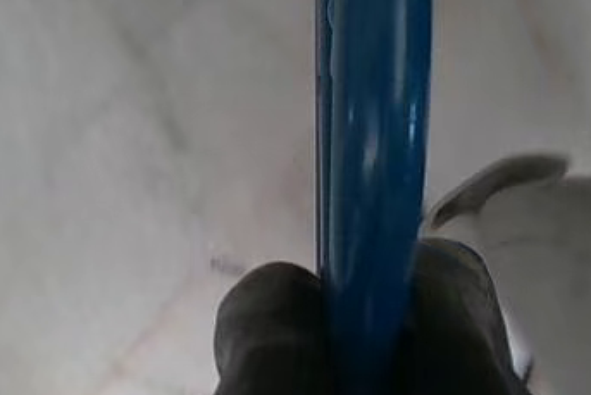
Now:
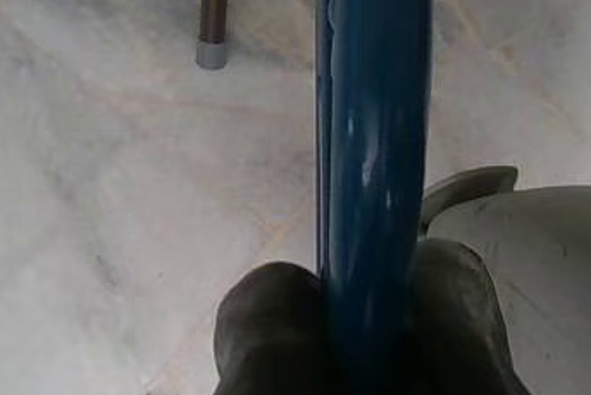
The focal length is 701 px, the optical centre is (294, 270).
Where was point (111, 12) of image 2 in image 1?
out of view
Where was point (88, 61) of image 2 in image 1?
out of view
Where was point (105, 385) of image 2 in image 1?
[169, 251]
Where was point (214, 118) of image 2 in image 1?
out of view
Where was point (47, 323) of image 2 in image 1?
[111, 185]
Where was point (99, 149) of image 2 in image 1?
[172, 3]
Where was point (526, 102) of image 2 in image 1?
out of view
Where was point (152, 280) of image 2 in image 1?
[222, 141]
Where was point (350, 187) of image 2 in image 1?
on the gripper
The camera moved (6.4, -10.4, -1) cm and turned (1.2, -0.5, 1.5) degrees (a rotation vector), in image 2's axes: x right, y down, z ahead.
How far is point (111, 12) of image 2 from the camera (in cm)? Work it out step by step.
Match in image 1: out of view, so can't triangulate
Estimated depth ~ 58.0 cm
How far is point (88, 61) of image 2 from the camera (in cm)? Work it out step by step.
Match in image 1: out of view, so can't triangulate
Estimated depth ~ 58.7 cm
